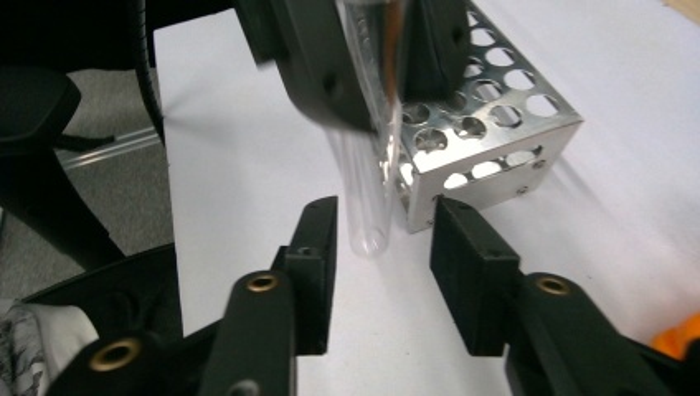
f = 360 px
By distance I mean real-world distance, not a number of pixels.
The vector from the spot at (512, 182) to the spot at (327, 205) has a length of 175 millimetres.
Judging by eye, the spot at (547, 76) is 321 millimetres from the camera.
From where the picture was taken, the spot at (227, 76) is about 356 millimetres away.
